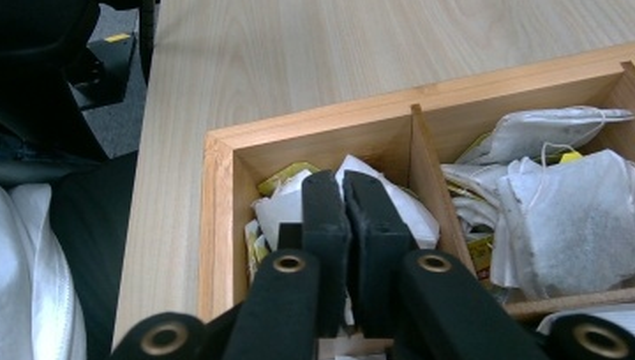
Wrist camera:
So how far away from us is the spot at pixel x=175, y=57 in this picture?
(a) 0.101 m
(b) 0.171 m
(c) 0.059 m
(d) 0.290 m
d

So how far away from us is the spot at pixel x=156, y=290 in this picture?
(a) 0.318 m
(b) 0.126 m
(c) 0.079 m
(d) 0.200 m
d

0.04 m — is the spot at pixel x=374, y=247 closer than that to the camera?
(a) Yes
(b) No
b

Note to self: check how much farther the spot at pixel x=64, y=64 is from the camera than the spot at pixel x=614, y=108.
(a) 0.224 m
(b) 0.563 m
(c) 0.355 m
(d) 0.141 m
d

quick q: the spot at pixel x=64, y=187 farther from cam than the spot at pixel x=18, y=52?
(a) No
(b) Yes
b

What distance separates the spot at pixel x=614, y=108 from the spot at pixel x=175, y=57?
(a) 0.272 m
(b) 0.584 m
a

